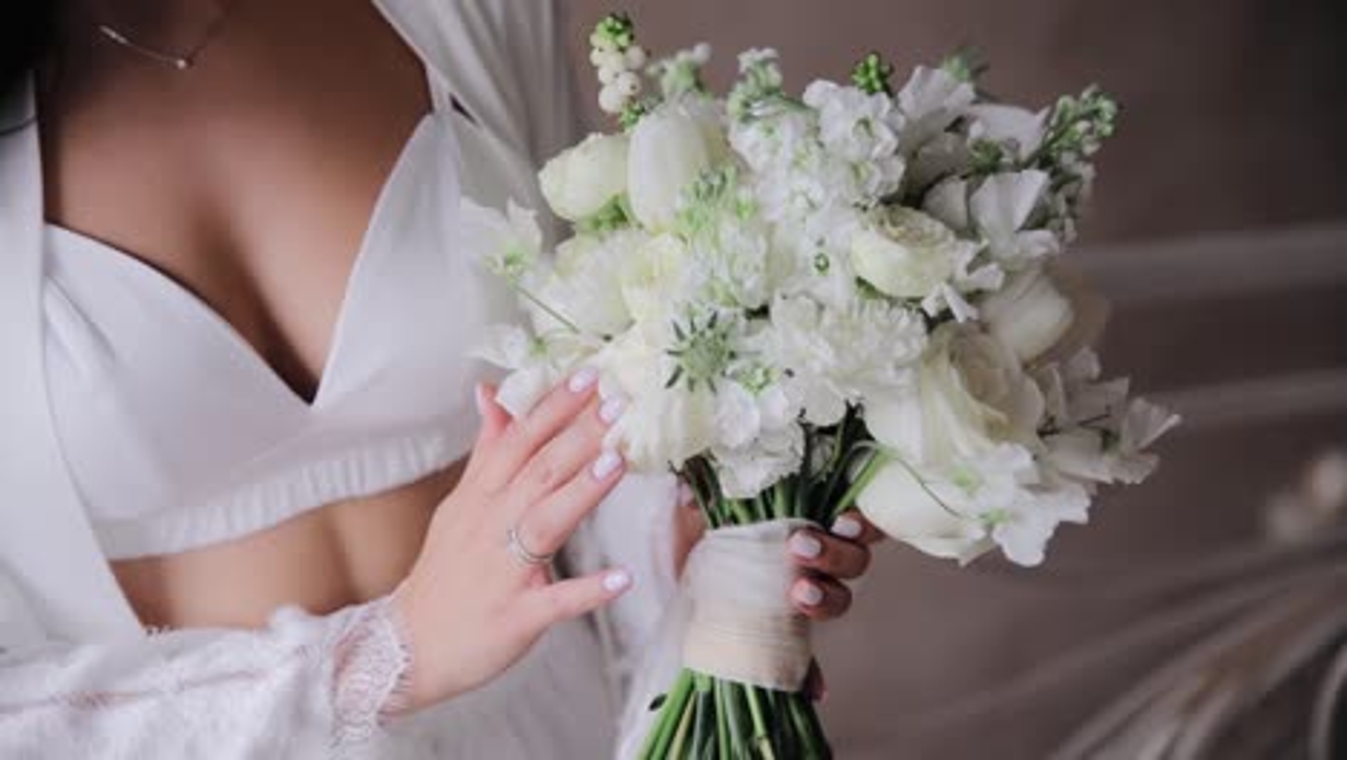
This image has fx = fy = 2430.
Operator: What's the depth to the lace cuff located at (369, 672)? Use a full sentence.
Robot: The camera is separated from the lace cuff located at (369, 672) by 127 centimeters.
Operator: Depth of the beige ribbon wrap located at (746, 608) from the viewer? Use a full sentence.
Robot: From where the picture was taken, the beige ribbon wrap located at (746, 608) is about 116 centimeters away.
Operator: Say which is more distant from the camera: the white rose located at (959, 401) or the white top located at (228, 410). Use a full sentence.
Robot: Between the white rose located at (959, 401) and the white top located at (228, 410), the more distant from the lens is the white top.
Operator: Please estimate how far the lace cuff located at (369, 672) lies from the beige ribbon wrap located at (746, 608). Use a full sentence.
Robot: The 3D distance between the lace cuff located at (369, 672) and the beige ribbon wrap located at (746, 608) comes to 23 centimeters.
